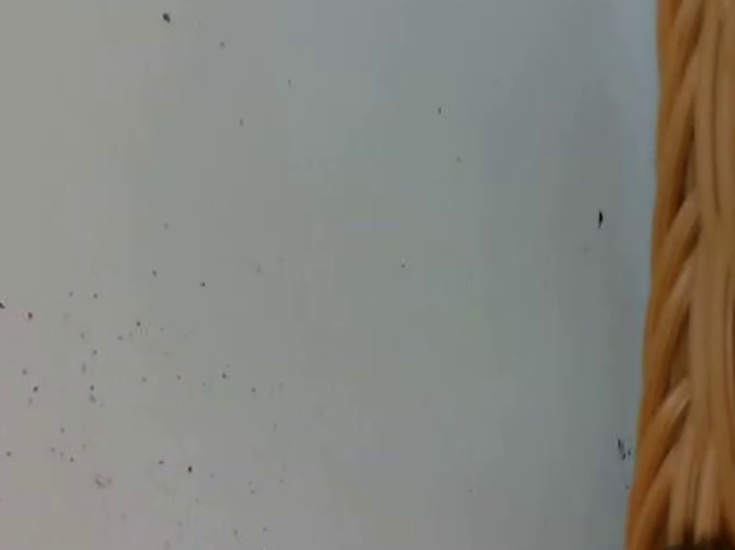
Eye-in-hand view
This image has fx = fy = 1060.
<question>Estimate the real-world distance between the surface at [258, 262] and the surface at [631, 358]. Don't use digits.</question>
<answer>eleven centimetres</answer>
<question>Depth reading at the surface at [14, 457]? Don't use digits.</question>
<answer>twenty-one centimetres</answer>
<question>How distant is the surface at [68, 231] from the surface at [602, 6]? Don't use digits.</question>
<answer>fifteen centimetres</answer>
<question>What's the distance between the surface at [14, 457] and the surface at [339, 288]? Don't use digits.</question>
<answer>eight centimetres</answer>
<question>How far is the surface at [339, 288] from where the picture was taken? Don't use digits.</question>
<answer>twenty-four centimetres</answer>
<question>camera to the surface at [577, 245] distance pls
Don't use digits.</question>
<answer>twenty-eight centimetres</answer>
